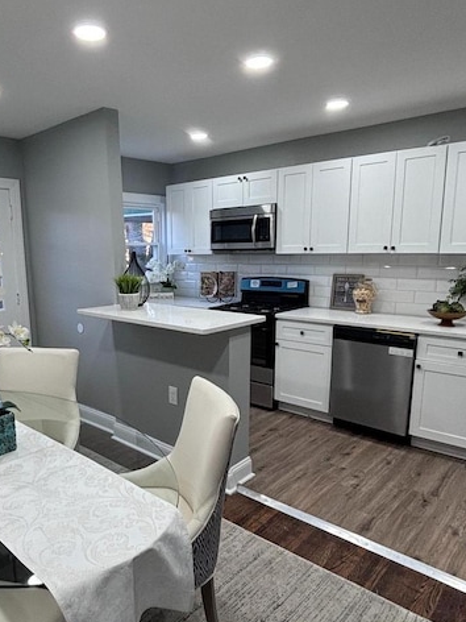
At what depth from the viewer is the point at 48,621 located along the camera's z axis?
111cm

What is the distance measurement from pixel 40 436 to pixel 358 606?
157cm

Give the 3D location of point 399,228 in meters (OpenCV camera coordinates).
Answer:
(1.29, -0.63, 3.74)

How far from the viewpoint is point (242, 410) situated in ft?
9.42

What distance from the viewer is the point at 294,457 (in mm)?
3278

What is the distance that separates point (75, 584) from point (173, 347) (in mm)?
2057

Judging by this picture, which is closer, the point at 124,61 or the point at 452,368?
the point at 124,61

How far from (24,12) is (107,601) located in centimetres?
224

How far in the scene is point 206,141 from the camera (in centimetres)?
443

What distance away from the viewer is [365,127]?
408 cm

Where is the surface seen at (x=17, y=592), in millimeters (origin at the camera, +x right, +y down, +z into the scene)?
(-659, 859, 1217)

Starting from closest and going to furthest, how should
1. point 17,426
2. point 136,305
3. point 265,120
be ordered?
1. point 17,426
2. point 136,305
3. point 265,120

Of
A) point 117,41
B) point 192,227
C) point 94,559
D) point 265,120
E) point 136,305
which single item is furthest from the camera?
point 192,227

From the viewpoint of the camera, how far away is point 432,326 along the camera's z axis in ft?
11.7

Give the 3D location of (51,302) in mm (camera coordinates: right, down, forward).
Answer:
(-1694, -65, 3903)

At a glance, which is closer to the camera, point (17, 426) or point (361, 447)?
point (17, 426)

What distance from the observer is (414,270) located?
401cm

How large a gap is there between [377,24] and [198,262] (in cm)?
347

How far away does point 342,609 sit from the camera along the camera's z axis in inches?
74.9

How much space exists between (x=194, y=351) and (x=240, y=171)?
8.96 ft

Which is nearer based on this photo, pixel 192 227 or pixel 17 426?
pixel 17 426

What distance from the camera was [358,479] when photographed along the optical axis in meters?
3.02

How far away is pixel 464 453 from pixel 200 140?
3496 millimetres
